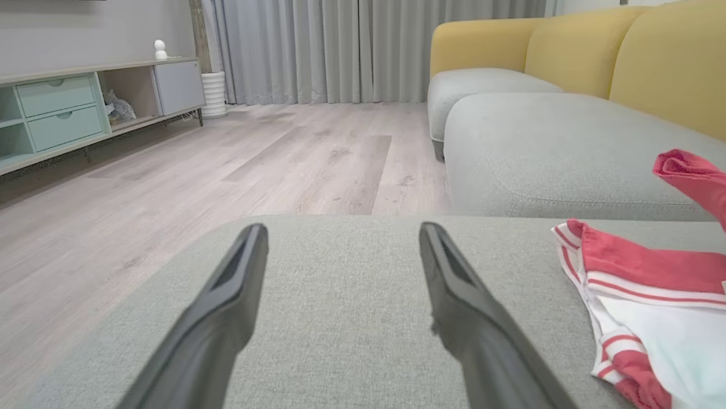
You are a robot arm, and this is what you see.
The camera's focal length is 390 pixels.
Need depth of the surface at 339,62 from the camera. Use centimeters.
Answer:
350.6 cm.
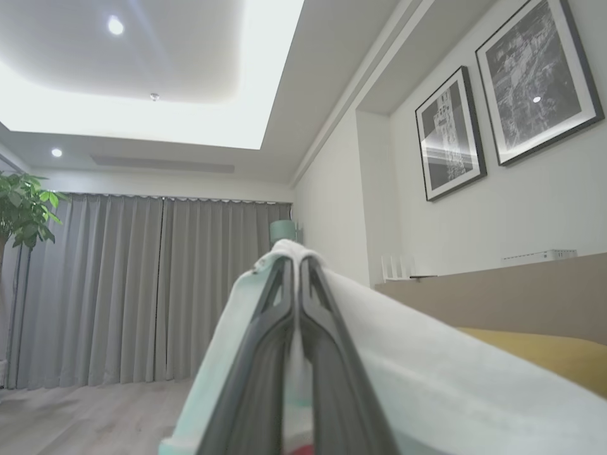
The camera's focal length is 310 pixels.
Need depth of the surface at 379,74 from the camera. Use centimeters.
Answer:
193.9 cm.
